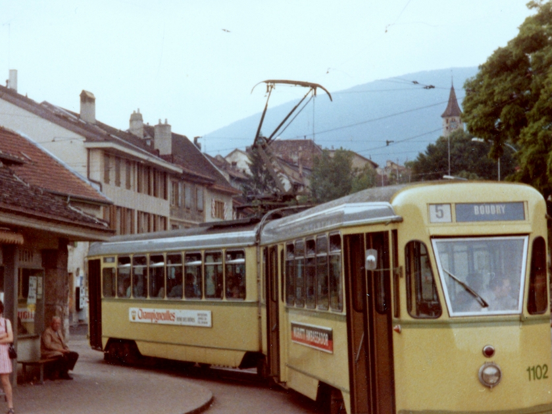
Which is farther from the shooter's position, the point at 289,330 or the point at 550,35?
the point at 550,35

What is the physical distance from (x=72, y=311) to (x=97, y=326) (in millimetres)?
24174

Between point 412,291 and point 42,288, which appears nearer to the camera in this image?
point 412,291

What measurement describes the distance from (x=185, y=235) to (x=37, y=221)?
495 cm

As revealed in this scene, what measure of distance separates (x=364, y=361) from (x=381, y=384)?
1.54ft

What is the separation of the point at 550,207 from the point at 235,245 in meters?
22.1

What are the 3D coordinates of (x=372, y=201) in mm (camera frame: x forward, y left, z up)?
(11378, -1045, 57)

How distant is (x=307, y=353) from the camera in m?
14.2

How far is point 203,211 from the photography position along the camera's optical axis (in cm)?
7110

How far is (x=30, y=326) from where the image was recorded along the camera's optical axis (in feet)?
64.0

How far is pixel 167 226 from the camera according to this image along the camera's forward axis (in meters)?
63.8

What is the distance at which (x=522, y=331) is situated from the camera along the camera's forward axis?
10.5 meters

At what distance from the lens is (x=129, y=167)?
5744 centimetres

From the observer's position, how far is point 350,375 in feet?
38.8

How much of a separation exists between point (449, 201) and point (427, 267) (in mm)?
727

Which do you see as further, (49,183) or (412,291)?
(49,183)

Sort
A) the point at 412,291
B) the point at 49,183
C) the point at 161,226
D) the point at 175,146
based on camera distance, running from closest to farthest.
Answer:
the point at 412,291 → the point at 49,183 → the point at 161,226 → the point at 175,146

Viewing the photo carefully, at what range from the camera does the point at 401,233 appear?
1072 cm

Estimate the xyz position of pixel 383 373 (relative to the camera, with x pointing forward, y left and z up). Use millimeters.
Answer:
(11121, -1139, -1770)

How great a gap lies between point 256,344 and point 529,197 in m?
8.81

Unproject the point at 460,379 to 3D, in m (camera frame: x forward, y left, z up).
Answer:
(10.31, -1.81, -1.69)

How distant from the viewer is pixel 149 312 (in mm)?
22468

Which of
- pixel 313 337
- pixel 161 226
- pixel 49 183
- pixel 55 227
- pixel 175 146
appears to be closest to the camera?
pixel 313 337
